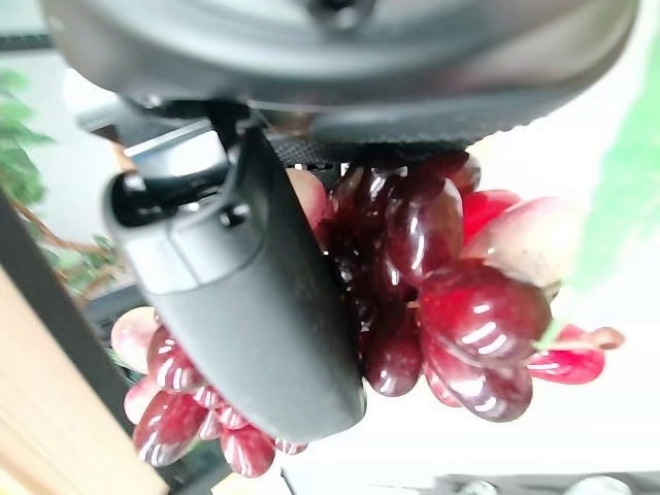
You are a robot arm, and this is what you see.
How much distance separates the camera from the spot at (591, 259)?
Approximately 119 millimeters
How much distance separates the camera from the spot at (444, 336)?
Approximately 78 millimeters
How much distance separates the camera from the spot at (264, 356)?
Approximately 68 millimeters
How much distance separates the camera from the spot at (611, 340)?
Approximately 96 millimeters
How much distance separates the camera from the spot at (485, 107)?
Approximately 51 millimeters
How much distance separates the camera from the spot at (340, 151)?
Approximately 88 millimeters
